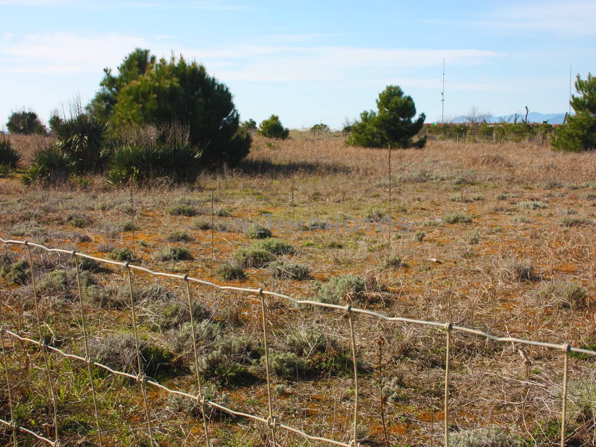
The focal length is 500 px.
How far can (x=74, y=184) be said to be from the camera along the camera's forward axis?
39.6 ft

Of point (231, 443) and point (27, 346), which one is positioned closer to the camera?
point (231, 443)

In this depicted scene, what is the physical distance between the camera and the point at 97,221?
826 centimetres

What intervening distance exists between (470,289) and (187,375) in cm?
294

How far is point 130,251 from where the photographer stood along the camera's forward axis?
6.23 meters

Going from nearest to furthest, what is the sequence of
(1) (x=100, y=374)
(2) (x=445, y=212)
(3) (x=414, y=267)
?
(1) (x=100, y=374), (3) (x=414, y=267), (2) (x=445, y=212)

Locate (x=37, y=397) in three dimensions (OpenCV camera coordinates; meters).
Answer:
(-1.48, 0.99, 2.91)

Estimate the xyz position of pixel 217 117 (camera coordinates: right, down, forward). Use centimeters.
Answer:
(-244, -322, 1539)

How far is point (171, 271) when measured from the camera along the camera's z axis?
5678 millimetres

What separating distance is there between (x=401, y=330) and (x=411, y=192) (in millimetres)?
8681

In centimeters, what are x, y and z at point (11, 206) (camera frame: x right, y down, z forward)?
(-512, -31, 914)

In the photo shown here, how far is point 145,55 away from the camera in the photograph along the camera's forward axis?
63.1ft

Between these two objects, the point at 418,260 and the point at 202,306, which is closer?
the point at 202,306

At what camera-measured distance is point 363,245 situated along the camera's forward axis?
6.91m

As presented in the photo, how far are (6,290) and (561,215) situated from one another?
852 centimetres

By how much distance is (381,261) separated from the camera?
5979 mm

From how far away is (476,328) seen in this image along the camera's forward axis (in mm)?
3808

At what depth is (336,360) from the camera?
352 cm

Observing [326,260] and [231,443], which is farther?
[326,260]

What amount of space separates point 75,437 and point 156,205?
7.46m

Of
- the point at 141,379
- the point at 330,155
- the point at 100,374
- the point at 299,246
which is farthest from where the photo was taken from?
the point at 330,155

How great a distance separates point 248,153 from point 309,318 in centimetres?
1312

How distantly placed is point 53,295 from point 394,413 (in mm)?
3248
